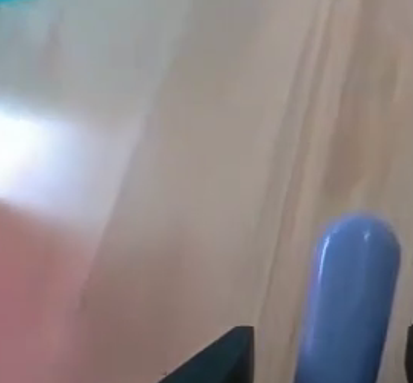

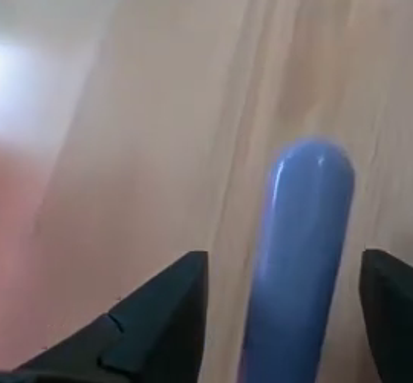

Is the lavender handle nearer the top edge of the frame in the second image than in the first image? yes
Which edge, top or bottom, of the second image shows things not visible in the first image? bottom
